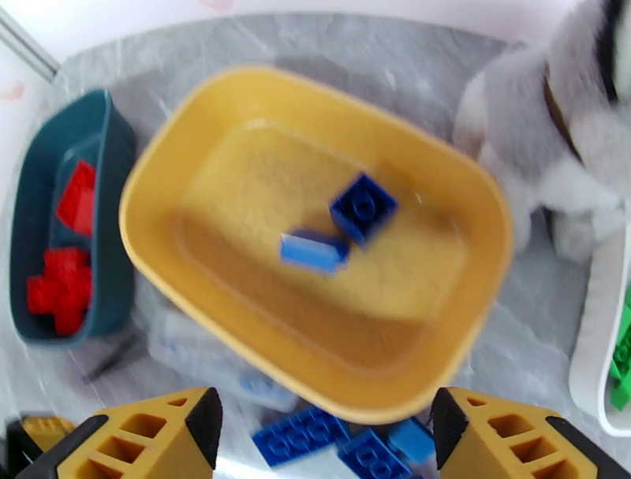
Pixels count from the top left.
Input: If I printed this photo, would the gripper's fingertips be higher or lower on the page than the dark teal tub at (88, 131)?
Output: Lower
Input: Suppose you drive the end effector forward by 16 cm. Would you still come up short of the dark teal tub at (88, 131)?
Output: Yes
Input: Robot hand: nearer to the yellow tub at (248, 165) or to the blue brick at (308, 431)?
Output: The blue brick
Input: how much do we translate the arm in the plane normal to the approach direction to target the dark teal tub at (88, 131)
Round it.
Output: Left 27 cm and up 6 cm
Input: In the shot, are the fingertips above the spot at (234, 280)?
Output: No
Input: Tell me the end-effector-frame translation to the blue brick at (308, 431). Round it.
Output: Left 1 cm, down 12 cm and forward 6 cm
